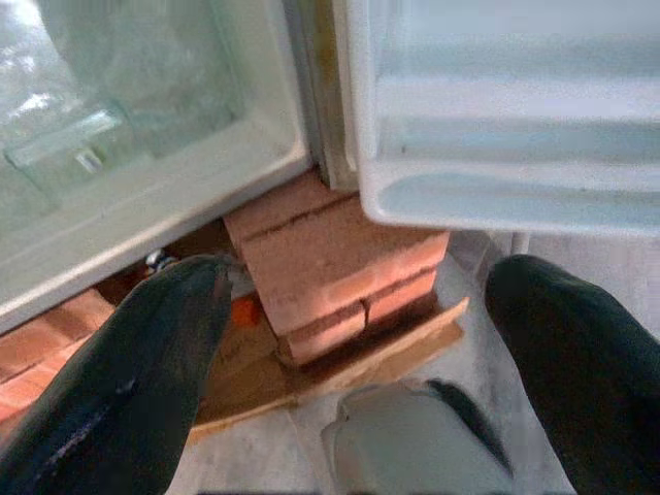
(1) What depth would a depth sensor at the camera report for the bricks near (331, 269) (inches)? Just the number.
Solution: 15.3
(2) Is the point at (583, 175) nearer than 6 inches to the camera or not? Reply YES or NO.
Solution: NO
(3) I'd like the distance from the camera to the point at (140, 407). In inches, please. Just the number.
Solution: 2.4
